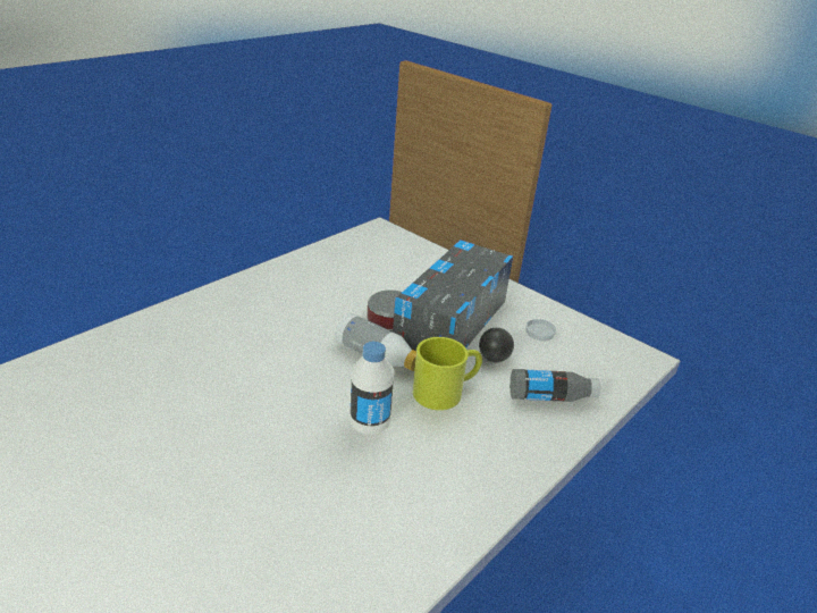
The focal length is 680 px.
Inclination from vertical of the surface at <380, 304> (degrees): 89 deg
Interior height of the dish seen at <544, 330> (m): 0.009m
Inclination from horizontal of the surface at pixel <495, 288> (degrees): 90 deg
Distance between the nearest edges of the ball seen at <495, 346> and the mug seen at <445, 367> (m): 0.046m
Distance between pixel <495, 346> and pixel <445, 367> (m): 0.145m
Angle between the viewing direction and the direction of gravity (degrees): 57 deg
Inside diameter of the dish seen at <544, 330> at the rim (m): 0.050m
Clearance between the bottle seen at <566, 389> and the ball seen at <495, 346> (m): 0.041m
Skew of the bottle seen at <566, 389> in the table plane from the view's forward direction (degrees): 86 deg
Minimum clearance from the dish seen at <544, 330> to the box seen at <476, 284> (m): 0.063m
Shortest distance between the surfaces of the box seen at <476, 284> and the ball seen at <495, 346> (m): 0.022m
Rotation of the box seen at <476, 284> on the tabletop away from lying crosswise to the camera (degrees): 62 deg
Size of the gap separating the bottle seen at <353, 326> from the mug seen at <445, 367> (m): 0.013m
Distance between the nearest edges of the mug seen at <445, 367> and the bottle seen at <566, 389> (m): 0.048m
